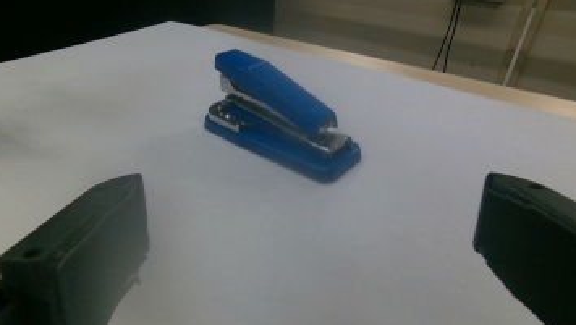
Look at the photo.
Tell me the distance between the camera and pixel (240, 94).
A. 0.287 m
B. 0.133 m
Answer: A.
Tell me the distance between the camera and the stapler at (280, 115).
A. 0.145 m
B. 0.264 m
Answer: B.
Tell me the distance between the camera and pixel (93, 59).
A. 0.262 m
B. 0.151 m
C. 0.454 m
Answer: C.
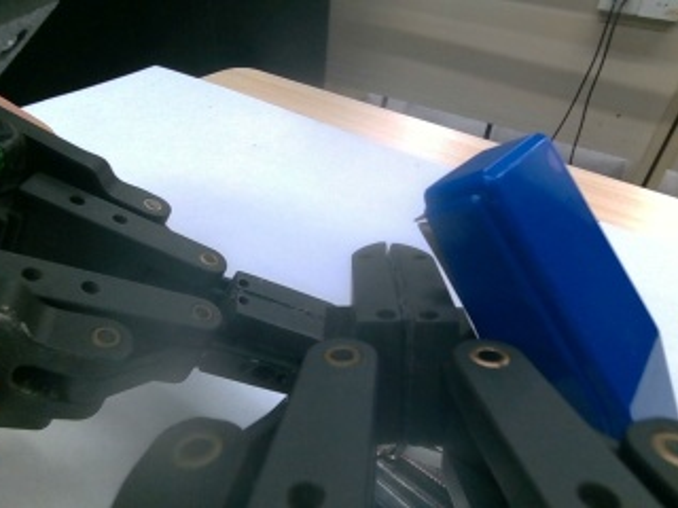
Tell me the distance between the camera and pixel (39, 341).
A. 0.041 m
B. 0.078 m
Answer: B.
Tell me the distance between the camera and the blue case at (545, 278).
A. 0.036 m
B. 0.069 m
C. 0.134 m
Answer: B.
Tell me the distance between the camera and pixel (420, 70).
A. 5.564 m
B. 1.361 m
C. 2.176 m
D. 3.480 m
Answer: B.
